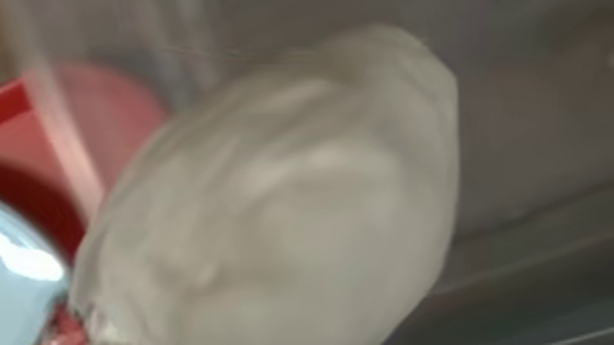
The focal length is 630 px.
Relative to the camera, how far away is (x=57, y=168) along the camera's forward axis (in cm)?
27.7

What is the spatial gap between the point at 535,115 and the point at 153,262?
0.20 meters

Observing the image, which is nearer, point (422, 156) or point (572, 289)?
point (422, 156)

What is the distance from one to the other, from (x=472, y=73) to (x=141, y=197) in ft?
0.62

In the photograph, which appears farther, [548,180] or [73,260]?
[73,260]

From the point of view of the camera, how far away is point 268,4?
254 mm

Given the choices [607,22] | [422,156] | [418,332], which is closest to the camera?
[422,156]

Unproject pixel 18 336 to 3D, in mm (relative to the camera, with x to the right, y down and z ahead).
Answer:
(-139, 79, 292)

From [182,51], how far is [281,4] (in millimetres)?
45

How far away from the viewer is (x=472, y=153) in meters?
0.26

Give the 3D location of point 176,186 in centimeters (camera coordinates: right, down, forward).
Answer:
(-1.9, 0.2, 9.1)

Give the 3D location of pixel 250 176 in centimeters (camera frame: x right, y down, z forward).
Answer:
(-0.8, 0.0, 8.6)

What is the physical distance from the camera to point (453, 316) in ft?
0.88

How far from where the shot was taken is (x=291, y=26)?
25.5cm

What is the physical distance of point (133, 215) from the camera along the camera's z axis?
94 millimetres

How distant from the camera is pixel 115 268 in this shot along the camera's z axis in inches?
3.76

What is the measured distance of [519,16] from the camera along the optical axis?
0.25 metres

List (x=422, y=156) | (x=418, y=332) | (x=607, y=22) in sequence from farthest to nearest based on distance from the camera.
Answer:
(x=418, y=332) > (x=607, y=22) > (x=422, y=156)

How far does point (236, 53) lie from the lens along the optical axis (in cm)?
25.9

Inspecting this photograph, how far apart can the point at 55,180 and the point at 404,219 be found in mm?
228

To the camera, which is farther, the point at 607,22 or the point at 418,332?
the point at 418,332

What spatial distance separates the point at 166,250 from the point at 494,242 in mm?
201
